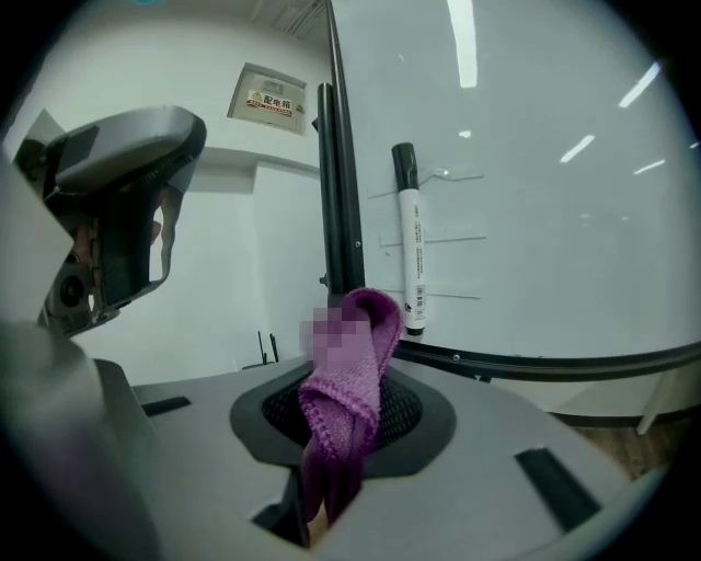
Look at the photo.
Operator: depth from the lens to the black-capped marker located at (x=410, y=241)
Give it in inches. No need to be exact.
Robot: 5 in.
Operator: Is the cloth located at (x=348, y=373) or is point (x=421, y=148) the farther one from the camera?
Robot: Point (x=421, y=148).
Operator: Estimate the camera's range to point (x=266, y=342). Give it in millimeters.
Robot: 825 mm.
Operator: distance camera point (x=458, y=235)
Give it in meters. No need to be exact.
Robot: 0.10 m.
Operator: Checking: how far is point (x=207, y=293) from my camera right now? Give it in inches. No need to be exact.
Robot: 27 in.
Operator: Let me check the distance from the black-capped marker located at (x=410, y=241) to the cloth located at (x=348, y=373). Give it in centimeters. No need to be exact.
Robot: 10 cm.
